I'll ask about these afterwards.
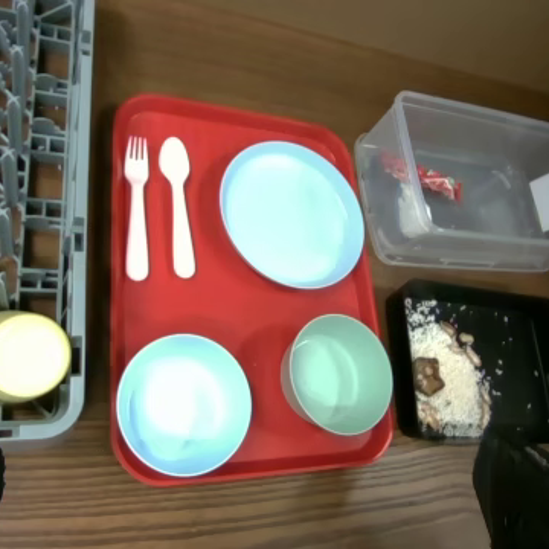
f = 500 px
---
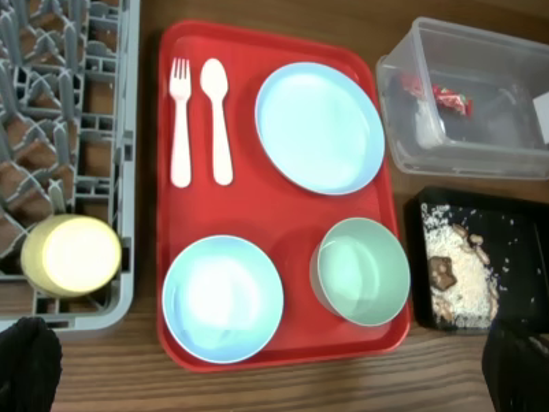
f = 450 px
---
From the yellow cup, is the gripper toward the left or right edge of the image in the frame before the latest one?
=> right
